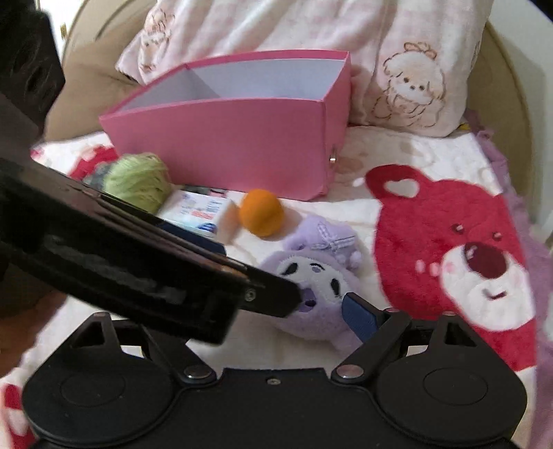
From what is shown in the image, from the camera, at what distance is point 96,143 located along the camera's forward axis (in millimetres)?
466

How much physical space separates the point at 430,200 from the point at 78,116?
2.626 feet

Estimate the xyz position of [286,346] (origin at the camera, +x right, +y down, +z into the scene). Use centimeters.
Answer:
(0.9, 7.3, 16.6)

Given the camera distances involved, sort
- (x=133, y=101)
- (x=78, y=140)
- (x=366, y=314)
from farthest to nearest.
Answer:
(x=78, y=140) > (x=133, y=101) > (x=366, y=314)

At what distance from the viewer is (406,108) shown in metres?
0.297

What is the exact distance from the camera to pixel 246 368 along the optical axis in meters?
0.160

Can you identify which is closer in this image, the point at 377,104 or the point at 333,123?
the point at 333,123

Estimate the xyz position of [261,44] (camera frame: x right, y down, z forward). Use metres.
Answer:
(-0.019, -0.319, 0.335)

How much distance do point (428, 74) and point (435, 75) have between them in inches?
0.42

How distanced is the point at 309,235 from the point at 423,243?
10.5 cm

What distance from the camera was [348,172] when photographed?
10.79 inches

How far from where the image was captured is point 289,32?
12.15 inches

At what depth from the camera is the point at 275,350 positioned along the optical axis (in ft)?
0.543

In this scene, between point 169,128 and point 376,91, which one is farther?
point 376,91

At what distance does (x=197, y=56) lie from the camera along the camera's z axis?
36.5cm

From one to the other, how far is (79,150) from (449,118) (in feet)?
2.476

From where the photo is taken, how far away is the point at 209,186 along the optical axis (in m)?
0.293

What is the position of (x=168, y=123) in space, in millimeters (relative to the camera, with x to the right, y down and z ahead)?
(-105, -117, 229)

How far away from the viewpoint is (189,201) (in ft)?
0.838

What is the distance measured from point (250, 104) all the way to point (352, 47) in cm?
23.1

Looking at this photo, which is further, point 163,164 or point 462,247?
point 163,164

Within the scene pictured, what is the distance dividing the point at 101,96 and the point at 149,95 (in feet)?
0.969

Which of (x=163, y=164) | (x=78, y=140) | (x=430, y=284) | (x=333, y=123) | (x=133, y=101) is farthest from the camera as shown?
(x=78, y=140)
